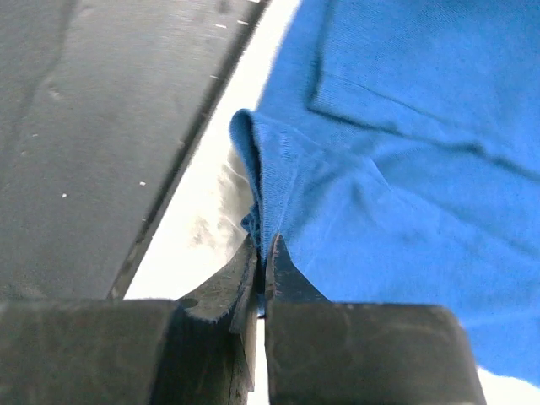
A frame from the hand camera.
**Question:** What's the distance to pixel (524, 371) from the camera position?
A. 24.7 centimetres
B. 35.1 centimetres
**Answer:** A.

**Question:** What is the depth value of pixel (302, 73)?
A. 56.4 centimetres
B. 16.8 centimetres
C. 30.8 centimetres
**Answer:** B.

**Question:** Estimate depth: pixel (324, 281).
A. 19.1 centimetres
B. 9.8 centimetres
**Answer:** A.

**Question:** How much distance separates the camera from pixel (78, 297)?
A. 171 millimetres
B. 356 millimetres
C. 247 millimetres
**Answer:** A.

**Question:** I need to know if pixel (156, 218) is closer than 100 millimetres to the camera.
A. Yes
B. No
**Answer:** B.

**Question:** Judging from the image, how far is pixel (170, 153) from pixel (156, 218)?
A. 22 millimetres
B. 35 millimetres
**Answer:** B.

